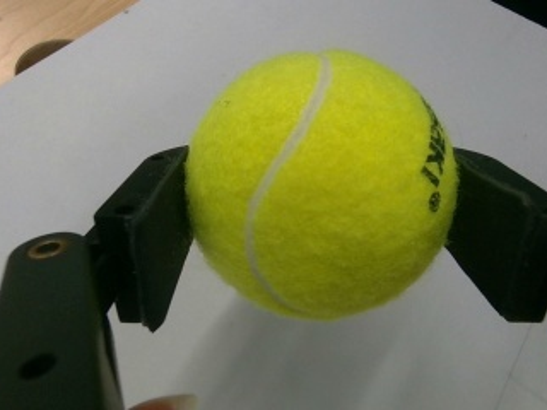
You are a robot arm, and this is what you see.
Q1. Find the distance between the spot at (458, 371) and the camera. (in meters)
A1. The distance from the camera to the spot at (458, 371) is 0.158 m.

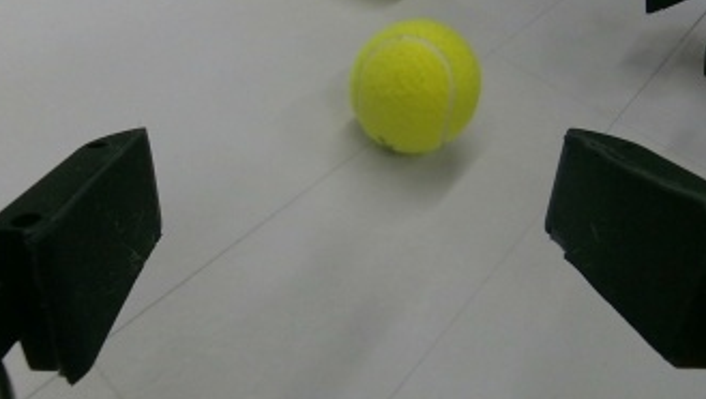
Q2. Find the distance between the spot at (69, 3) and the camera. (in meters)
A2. The distance from the camera to the spot at (69, 3) is 0.307 m.

